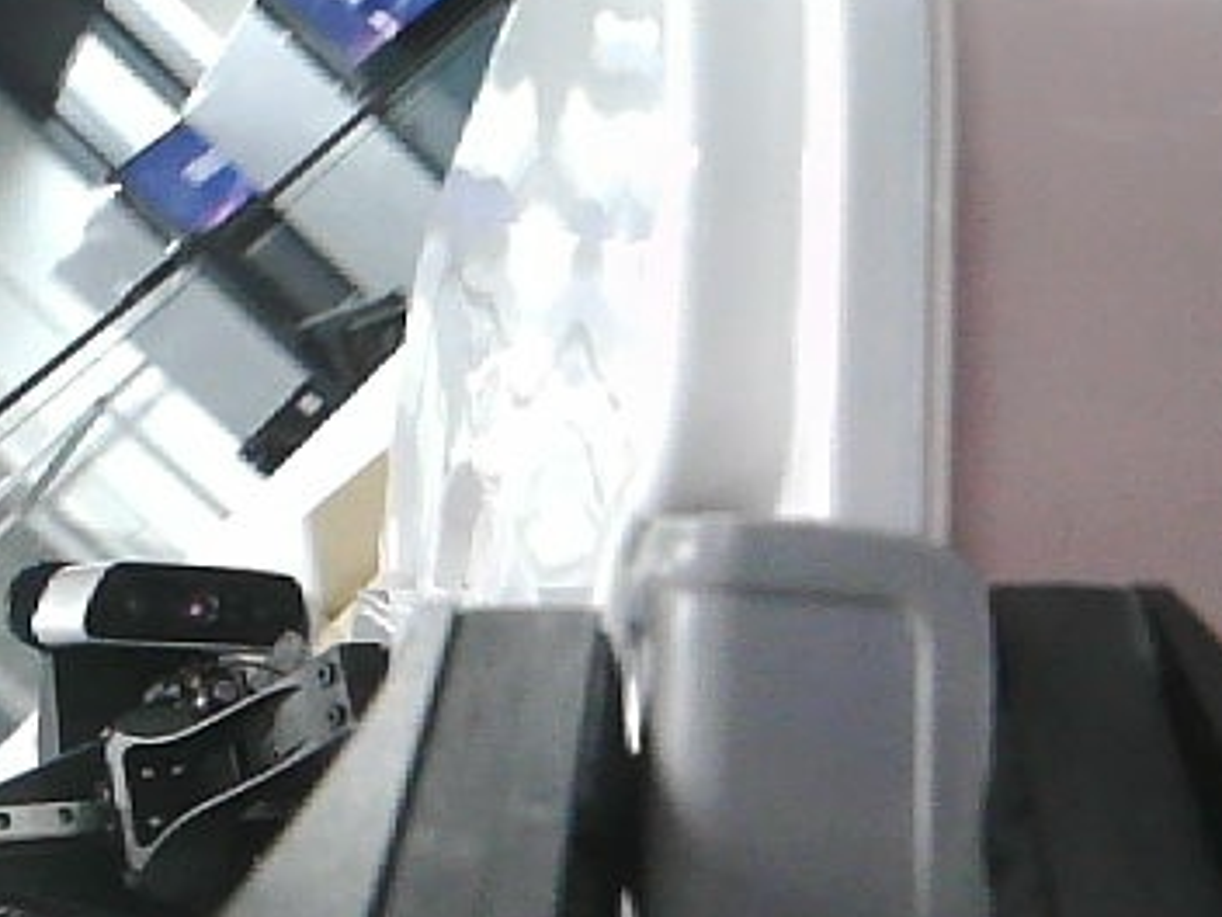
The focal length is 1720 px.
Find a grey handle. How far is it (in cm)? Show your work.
Pixel: (810, 692)
Opposite edges: (642, 828), (982, 830)
Apparent size = sqrt((982 - 642)^2 + (830 - 828)^2) = 340 px
Physical size: about 1.8 cm
Depth = focal length * physical size / apparent size = 1720 * 1.8 / 340 = 9.1 cm
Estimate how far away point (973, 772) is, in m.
0.09
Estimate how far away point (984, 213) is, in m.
0.13
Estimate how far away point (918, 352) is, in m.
0.11
